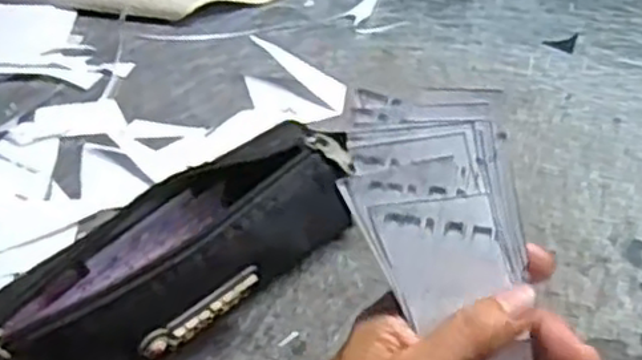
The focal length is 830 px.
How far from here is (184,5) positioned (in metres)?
0.637

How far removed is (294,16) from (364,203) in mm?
358

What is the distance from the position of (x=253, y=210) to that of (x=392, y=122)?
13.3 centimetres

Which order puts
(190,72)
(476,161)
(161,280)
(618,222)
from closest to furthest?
1. (476,161)
2. (161,280)
3. (618,222)
4. (190,72)

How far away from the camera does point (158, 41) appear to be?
2.055 feet

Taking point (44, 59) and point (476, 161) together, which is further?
point (44, 59)

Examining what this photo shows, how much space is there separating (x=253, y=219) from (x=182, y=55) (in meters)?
0.220

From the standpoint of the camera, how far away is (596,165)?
0.544 m

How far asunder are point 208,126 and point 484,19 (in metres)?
0.239

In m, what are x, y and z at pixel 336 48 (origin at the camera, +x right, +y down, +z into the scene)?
(0.012, -0.100, 0.628)

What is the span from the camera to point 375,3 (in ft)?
2.191

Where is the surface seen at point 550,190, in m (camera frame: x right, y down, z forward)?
(0.146, 0.007, 0.529)

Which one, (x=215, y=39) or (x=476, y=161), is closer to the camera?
(x=476, y=161)

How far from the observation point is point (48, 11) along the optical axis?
2.138 ft

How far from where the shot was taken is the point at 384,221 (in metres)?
0.331

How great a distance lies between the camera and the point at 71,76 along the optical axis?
1.976ft

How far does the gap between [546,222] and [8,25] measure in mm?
421

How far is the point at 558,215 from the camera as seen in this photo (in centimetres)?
51.5

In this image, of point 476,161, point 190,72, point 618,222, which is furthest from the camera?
point 190,72

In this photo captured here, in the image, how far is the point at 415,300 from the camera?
336mm

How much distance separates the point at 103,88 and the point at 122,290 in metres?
0.236

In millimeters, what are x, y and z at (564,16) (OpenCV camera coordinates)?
(194, -130, 652)
